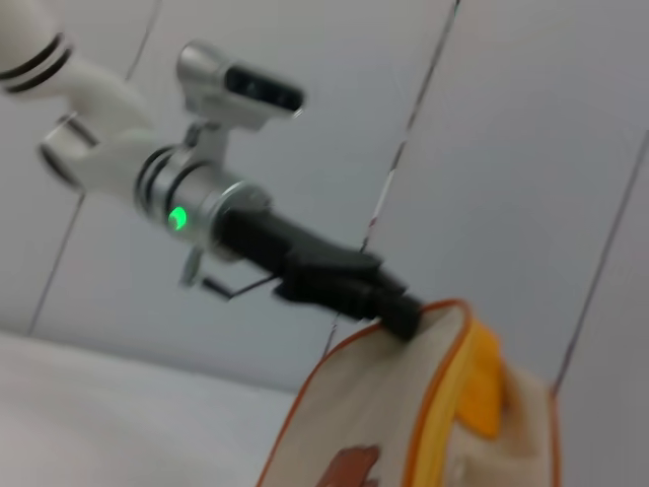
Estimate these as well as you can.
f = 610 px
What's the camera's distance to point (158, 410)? I'd estimate 0.666 m.
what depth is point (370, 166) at The depth is 0.900 m.
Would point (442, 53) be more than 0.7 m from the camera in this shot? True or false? True.
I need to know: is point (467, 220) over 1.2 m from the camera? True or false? False.
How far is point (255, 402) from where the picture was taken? Depth: 0.817 m.
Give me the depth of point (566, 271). 0.772 m from the camera.
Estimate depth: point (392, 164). 0.913 m from the camera.
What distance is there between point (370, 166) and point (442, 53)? It comes to 0.197 m.
